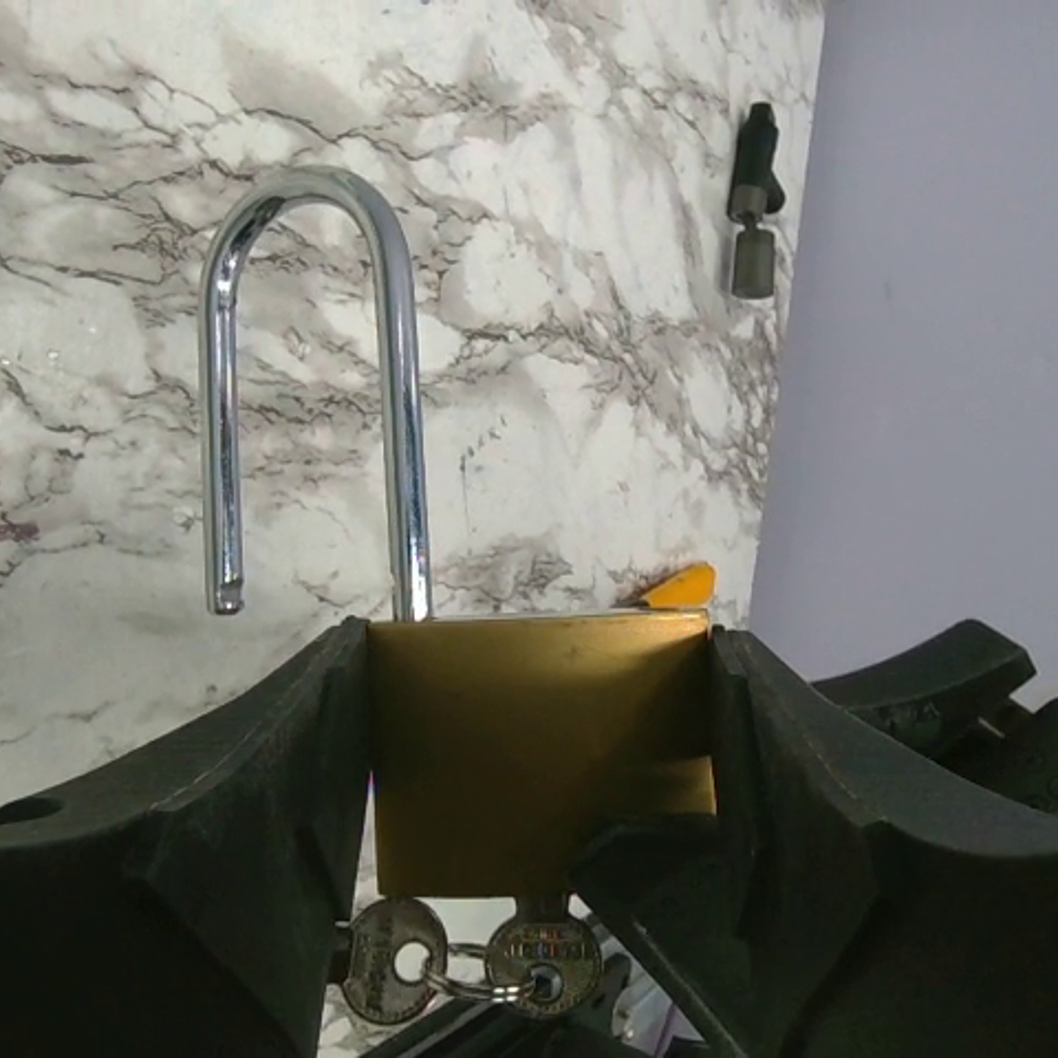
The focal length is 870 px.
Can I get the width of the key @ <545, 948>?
approximately 1.5 cm
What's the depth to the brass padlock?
approximately 13.9 cm
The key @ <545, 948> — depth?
approximately 13.9 cm
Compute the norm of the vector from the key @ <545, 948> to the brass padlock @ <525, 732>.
approximately 3.5 cm
